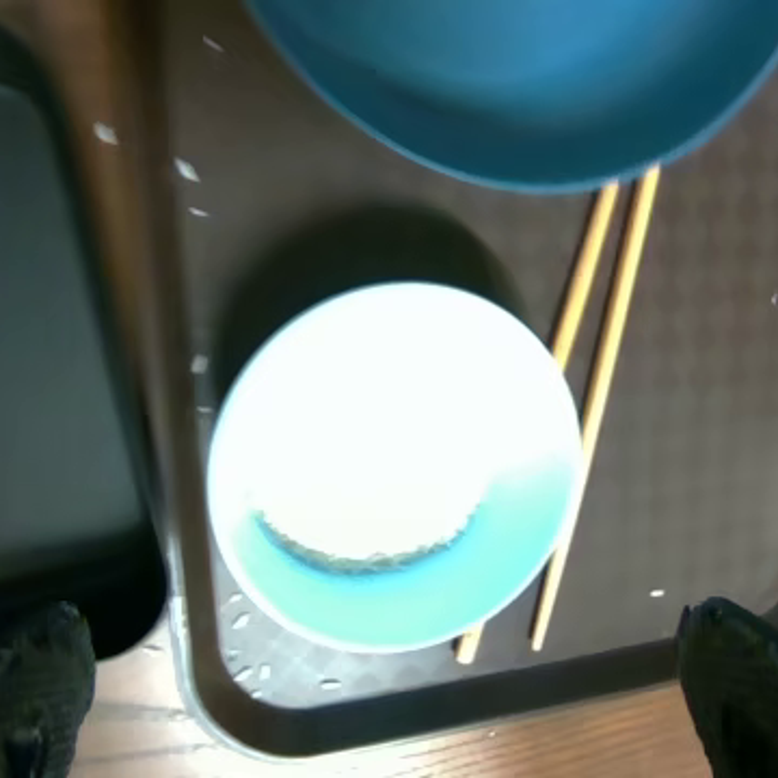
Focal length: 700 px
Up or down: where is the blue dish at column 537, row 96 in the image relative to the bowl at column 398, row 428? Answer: up
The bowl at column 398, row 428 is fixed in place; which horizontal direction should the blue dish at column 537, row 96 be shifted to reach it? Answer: left
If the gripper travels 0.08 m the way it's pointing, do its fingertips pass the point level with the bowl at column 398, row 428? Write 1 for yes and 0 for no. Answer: 0
